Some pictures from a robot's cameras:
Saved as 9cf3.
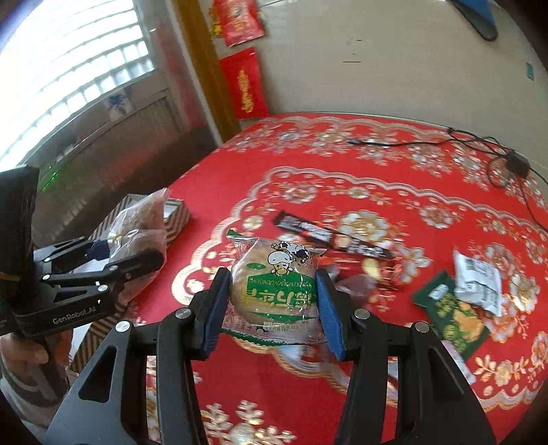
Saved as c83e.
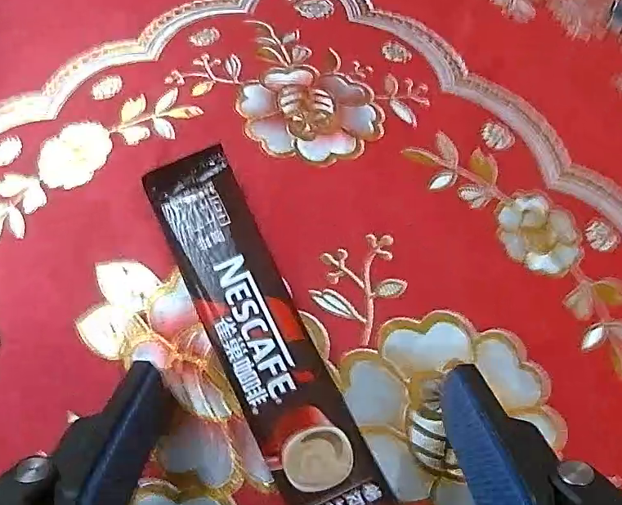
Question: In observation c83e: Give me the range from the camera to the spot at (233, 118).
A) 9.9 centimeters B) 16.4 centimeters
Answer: B

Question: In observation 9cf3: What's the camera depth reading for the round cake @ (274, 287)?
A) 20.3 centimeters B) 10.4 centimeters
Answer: B

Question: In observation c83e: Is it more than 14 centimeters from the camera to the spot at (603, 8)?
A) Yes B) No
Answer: A

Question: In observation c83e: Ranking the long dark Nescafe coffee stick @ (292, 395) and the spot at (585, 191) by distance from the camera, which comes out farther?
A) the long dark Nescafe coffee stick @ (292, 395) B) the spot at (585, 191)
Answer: B

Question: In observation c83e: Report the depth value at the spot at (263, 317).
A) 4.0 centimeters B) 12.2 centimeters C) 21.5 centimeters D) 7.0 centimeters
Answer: B

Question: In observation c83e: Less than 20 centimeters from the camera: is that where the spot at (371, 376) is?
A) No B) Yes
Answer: B

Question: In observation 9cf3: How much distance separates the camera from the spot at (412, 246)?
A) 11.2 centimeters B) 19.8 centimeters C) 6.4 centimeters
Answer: B

